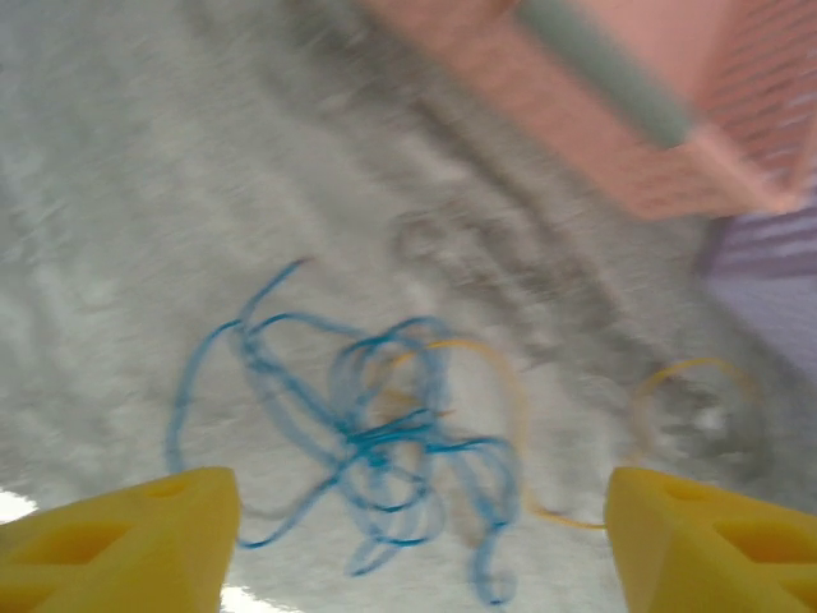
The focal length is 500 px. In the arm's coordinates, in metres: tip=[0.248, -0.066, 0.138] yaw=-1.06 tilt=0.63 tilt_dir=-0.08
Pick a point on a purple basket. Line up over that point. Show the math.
Purple basket: at (761, 262)
Going straight down, the gripper lands at: (308, 407)
Error right in the picture ≈ 0.225 m
Error up in the picture ≈ 0.070 m
Picture right, in the arm's axes = (cos(yaw), sin(yaw)) = (cos(-1.06), sin(-1.06)) = (0.489, -0.872)
Picture up, in the arm's axes = (-sin(yaw), cos(yaw)) = (0.872, 0.489)
Move = error right × picture right + error up × picture up = 0.225 × (0.489, -0.872) + 0.070 × (0.872, 0.489) = (0.171, -0.162) m
Target = tip + move = (0.248, -0.066) + (0.171, -0.162) = (0.419, -0.228) m
Length of the move = √(0.171² + (-0.162)²) = 0.236 m
Lined up already (within 0.02 m)? 0.236 ≥ 0.02, so no
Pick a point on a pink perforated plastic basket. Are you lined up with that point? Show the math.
Pink perforated plastic basket: at (735, 60)
Going straight down, the gripper lands at: (308, 407)
Error right in the picture ≈ 0.231 m
Error up in the picture ≈ 0.187 m
Picture right, in the arm's axes = (cos(yaw), sin(yaw)) = (cos(-1.06), sin(-1.06)) = (0.489, -0.872)
Picture up, in the arm's axes = (-sin(yaw), cos(yaw)) = (0.872, 0.489)
Move = error right × picture right + error up × picture up = 0.231 × (0.489, -0.872) + 0.187 × (0.872, 0.489) = (0.276, -0.110) m
Target = tip + move = (0.248, -0.066) + (0.276, -0.110) = (0.524, -0.176) m
Length of the move = √(0.276² + (-0.110)²) = 0.297 m
Lined up (within 0.02 m)? 0.297 ≥ 0.02, so no
